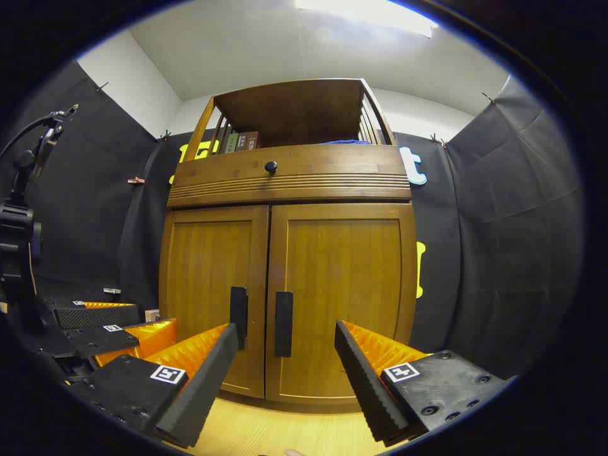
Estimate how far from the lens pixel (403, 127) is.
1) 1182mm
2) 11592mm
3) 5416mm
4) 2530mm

1

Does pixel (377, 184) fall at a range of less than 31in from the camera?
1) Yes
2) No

1

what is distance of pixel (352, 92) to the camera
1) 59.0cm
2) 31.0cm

1

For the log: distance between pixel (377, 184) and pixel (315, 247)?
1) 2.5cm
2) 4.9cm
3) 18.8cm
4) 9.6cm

3

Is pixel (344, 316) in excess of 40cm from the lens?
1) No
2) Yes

1

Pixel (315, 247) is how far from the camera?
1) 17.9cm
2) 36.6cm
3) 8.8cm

2

